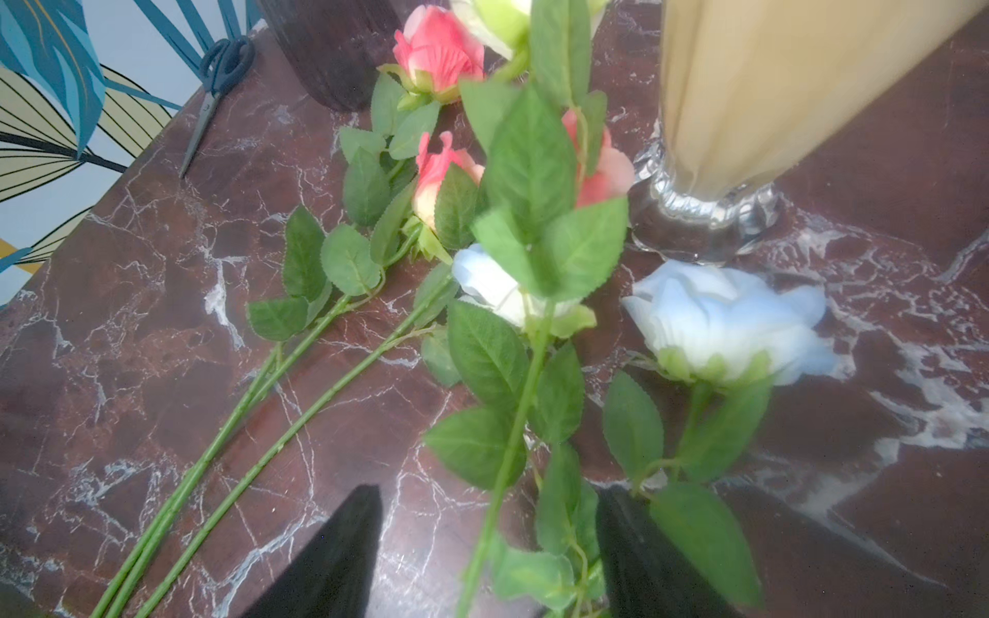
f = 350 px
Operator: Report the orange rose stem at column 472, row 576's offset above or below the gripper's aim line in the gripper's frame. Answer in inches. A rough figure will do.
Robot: Down by 4 in.
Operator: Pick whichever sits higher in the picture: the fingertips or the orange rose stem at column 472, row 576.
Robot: The fingertips.
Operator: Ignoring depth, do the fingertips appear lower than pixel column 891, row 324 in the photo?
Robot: Yes.
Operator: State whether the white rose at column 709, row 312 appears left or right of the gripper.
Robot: Right.
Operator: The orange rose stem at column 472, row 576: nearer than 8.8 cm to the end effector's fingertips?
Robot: No.
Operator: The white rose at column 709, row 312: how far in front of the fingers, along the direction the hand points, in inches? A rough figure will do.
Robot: 3 in.
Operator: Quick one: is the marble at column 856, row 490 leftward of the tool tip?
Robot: No.
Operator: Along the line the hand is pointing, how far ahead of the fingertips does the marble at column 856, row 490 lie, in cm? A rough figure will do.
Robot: 5 cm.
